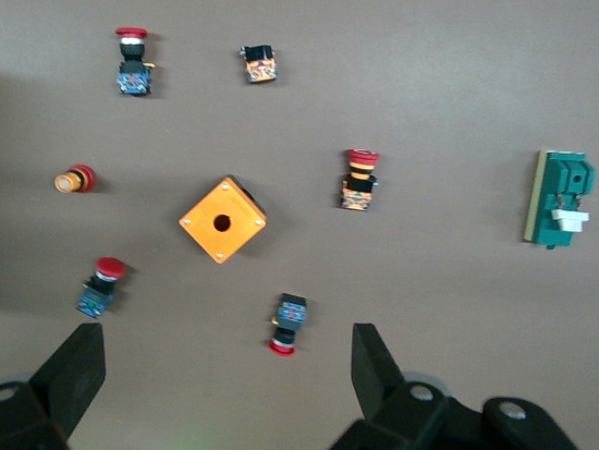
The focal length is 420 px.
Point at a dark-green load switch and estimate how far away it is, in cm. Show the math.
Location: (563, 180)
Edges: (552, 247), (570, 153)
Span in the image = sqrt((570 - 552)**2 + (247 - 153)**2) = 96 px
Real span ~ 12.1 cm
Distance from the camera = focal length * real span / span in the image = 420 * 12.1 / 96 = 52.9 cm
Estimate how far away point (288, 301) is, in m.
0.570
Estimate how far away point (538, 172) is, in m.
0.543
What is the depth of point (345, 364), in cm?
60.6
